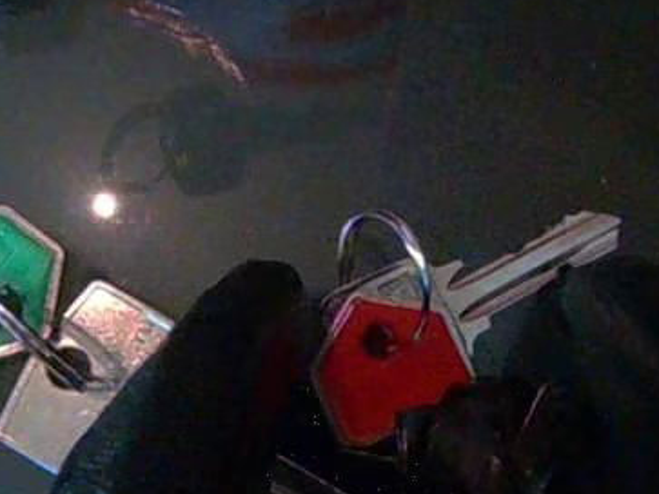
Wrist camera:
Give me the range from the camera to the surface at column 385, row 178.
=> 11.9 cm.
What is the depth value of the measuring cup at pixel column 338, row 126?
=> I can't see the measuring cup here.
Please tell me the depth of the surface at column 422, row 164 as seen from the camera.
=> 11.9 cm.
